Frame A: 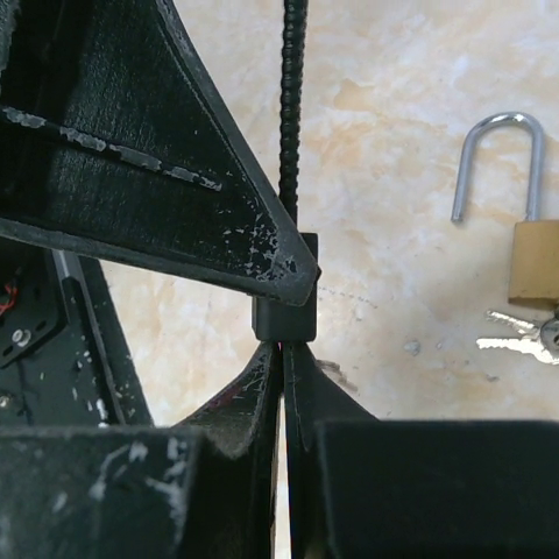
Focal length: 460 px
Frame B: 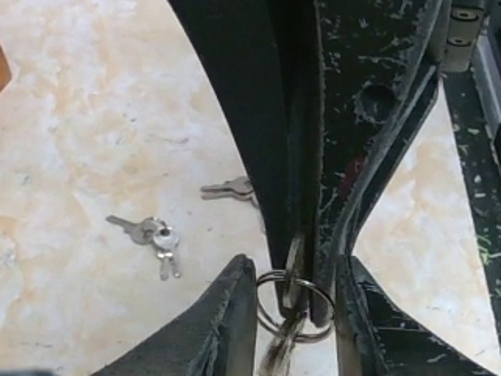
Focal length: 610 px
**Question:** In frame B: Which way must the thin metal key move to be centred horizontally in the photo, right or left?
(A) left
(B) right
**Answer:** (B) right

